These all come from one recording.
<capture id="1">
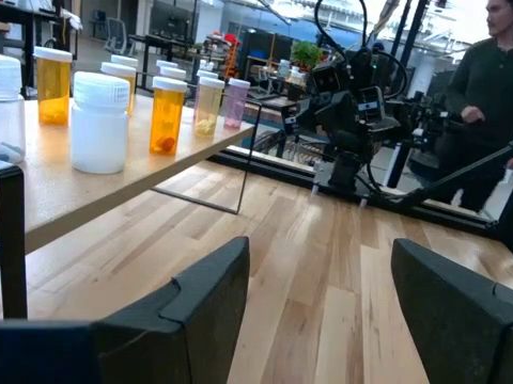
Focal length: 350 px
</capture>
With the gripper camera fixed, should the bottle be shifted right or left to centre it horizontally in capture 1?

right

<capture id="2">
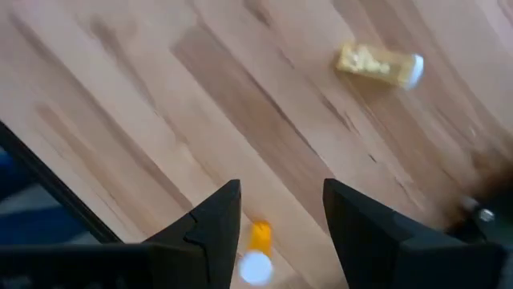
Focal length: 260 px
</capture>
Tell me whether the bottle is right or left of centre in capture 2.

right

